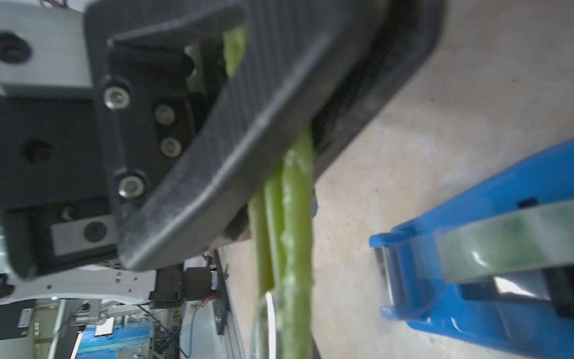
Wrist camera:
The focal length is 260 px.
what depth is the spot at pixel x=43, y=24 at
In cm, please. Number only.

6.6

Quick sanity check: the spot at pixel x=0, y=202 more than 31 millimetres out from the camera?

yep

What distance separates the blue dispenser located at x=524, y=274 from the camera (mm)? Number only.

74

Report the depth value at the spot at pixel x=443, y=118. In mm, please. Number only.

142

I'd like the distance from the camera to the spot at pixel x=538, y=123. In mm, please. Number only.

105

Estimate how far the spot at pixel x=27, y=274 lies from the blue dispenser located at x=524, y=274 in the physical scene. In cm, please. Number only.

13.8

